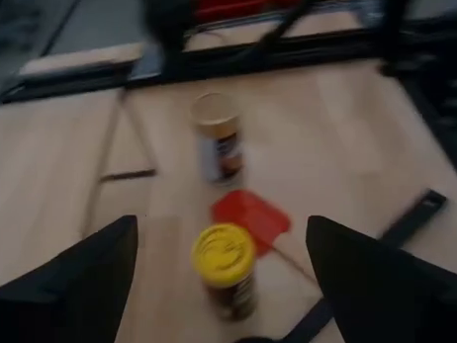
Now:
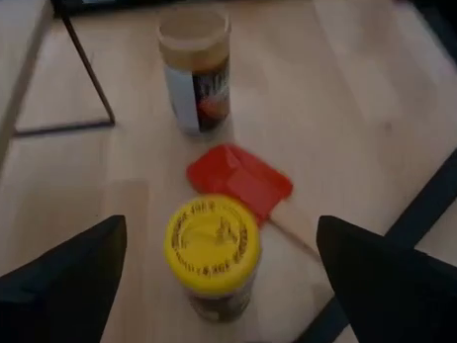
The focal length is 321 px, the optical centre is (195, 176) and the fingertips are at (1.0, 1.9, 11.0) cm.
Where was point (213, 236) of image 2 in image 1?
[223, 248]
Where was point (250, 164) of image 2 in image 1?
[258, 204]
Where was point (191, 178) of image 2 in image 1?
[213, 215]
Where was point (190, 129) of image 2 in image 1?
[213, 179]
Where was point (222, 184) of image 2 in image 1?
[236, 219]
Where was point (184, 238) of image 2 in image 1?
[203, 249]
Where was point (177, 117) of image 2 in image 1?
[203, 170]
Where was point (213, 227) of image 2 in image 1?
[223, 243]
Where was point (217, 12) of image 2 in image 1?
[232, 98]
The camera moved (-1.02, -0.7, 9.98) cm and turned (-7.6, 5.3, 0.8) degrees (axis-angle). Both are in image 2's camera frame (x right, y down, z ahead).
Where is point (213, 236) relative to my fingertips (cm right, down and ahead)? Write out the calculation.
In image 1: (223, 248)
Lens distortion: small
Corrected for the turn = (223, 248) rotated by (7.6, -5.3, -0.8) degrees = (194, 204)
Shift in y = 204 - 236 = -32 px
Pixels from centre = 204 - 176 = 28 px
Depth = (focal length * move down - pixels from centre * move ahead) / shift = (321 * (-0.7) - 28 * 9.98) / (-32) = (-224.7 - 279.44) / (-32) = -504.14 / (-32) = 15.8 cm
Right of the camera = (x - centre x) * depth / focal length = (213 - 195) * 15.8 / 321 = 0.9 cm
Down from the camera = (y - centre y) * depth / focal length = (236 - 176) * 15.8 / 321 = 3.0 cm
From the fingertips = (right, down, depth) - fingertips = (0.9, 3.0, 15.8) - (1.0, 1.9, 11.0) = (-0.1, 1.1, 4.8) cm
If I closed now, would that point be between the fingertips? no
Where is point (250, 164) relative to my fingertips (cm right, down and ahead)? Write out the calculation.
In image 1: (258, 204)
Lens distortion: small
Corrected for the turn = (258, 204) rotated by (7.6, -5.3, -0.8) degrees = (228, 161)
Shift in x = 228 - 250 = -22 px
Pixels from centre = 228 - 195 = 33 px
Depth = (focal length * move right - pixels from centre * move ahead) / shift = (321 * (-1.02) - 33 * 9.98) / (-22) = (-327.42 - 329.34) / (-22) = -656.76 / (-22) = 29.9 cm
Right of the camera = (x - centre x) * depth / focal length = (250 - 195) * 29.9 / 321 = 5.1 cm
Down from the camera = (y - centre y) * depth / focal length = (164 - 176) * 29.9 / 321 = -1.1 cm
From the fingertips = (right, down, depth) - fingertips = (5.1, -1.1, 29.9) - (1.0, 1.9, 11.0) = (4.1, -3.0, 18.9) cm
If I closed now, would that point be between the fingertips? no
